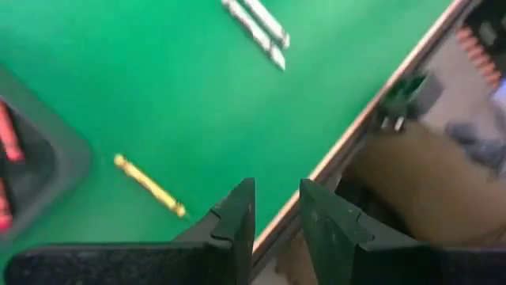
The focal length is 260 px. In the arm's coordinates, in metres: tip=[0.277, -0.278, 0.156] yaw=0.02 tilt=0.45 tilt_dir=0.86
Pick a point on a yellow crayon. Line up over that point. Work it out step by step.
Yellow crayon: pixel (149, 184)
Where the gripper would land: (217, 161)
Error right in the picture ~ -0.065 m
Error up in the picture ~ -0.020 m
Picture right, in the arm's axes = (cos(yaw), sin(yaw)) = (cos(0.02), sin(0.02)) = (1.000, 0.020)
Picture up, in the arm's axes = (-sin(yaw), cos(yaw)) = (-0.020, 1.000)
Move = error right * picture right + error up * picture up = -0.065 * (1.000, 0.020) + (-0.020) * (-0.020, 1.000) = (-0.065, -0.021) m
Goal = tip + move = (0.277, -0.278) + (-0.065, -0.021) = (0.212, -0.299) m
Length of the move = sqrt((-0.065)**2 + (-0.021)**2) = 0.068 m
Already lined up (within 0.02 m)? 0.068 >= 0.02, so no
